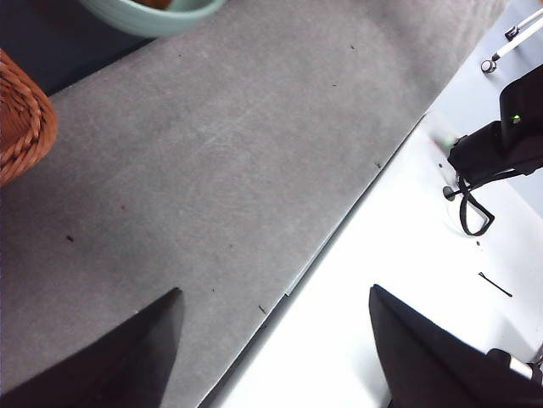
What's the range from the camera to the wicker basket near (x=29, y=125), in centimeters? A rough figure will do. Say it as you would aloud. Twenty-four centimetres.
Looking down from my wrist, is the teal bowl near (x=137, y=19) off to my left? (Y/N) Y.
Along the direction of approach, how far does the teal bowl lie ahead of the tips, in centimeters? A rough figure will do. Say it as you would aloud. Eighteen centimetres.
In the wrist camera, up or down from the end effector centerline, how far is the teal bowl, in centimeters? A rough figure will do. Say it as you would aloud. Up ten centimetres.
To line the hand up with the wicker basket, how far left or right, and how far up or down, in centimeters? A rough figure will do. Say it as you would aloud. Left fifteen centimetres / up three centimetres.
